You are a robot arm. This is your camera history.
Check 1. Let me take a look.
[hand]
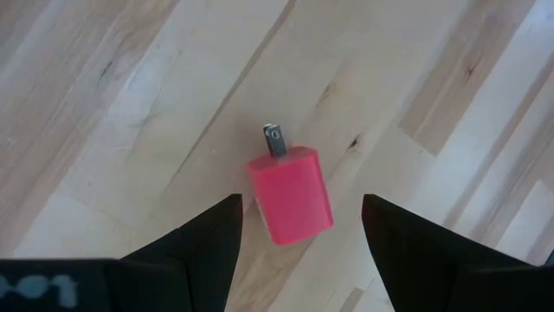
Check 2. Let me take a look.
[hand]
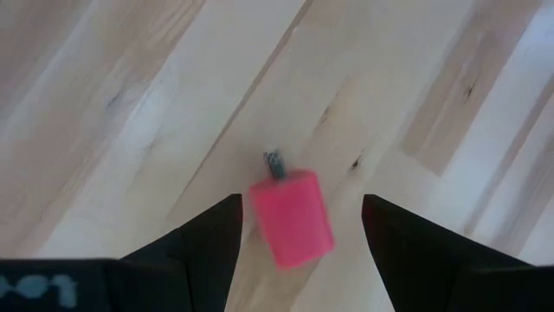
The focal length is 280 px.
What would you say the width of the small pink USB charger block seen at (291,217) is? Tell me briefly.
Looks like 3.4cm.
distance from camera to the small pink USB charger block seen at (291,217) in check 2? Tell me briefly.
Depth: 13.3cm.
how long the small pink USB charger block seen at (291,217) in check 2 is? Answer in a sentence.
My estimate is 6.1cm.
